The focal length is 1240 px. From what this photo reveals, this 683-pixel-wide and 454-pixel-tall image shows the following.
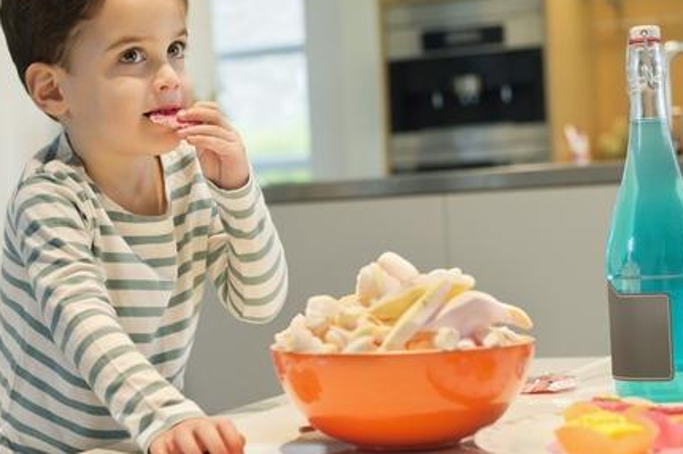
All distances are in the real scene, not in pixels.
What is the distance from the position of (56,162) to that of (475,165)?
14.5 ft

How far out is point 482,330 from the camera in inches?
35.2

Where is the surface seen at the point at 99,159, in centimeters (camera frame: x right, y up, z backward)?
(-26, 7, -133)

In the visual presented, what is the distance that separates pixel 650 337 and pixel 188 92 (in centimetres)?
58

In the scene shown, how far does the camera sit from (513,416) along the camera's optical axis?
1.02 meters

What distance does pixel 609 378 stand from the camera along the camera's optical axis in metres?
1.25

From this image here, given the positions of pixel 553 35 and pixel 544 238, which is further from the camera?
pixel 553 35

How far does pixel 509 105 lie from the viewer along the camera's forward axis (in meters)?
5.58

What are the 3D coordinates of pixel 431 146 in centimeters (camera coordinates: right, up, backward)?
(41, 37, -569)

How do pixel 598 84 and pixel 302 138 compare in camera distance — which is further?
pixel 302 138

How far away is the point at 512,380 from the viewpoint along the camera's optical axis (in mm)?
887

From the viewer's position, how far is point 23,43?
139 centimetres

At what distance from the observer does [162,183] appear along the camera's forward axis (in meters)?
1.41

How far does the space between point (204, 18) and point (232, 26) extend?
515 centimetres

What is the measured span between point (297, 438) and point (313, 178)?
4.72m

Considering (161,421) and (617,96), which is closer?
(161,421)

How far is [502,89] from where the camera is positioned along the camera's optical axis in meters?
5.60

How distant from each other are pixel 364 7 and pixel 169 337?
461 centimetres

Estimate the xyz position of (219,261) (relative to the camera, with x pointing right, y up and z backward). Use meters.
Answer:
(-0.14, -0.04, -1.42)

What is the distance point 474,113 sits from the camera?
564 cm

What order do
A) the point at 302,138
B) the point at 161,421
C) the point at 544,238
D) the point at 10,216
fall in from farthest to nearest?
the point at 302,138, the point at 544,238, the point at 10,216, the point at 161,421

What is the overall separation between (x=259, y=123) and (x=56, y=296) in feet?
27.5

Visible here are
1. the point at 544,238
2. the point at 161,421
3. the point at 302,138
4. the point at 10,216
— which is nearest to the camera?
the point at 161,421
